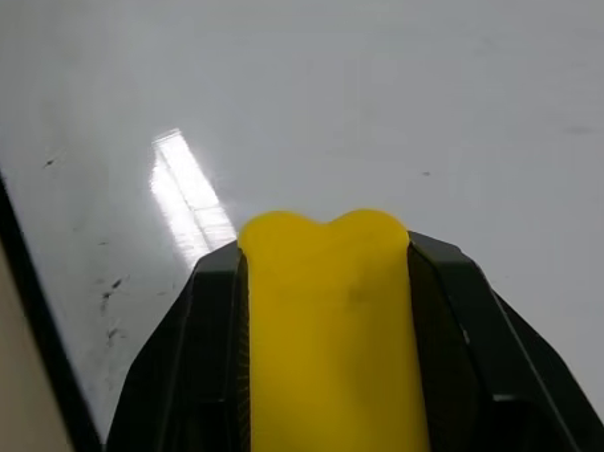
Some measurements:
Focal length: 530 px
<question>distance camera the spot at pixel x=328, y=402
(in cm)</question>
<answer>around 7.9 cm</answer>
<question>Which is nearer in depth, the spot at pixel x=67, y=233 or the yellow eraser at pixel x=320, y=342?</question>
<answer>the yellow eraser at pixel x=320, y=342</answer>
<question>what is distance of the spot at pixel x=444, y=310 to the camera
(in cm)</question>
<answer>around 7.5 cm</answer>
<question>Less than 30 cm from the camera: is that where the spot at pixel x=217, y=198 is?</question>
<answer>yes</answer>
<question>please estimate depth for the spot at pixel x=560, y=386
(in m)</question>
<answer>around 0.066 m</answer>
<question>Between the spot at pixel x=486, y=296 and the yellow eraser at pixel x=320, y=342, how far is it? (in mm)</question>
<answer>around 26 mm</answer>
